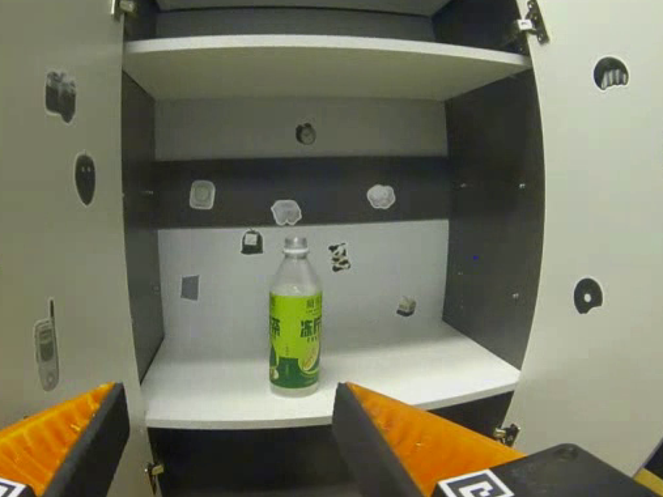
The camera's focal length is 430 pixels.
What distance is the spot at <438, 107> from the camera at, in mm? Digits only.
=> 691
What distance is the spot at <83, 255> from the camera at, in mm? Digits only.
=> 248
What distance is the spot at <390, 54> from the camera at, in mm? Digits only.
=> 414
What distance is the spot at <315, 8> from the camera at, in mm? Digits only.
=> 601
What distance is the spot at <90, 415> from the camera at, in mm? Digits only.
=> 117
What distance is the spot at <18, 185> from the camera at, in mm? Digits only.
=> 160
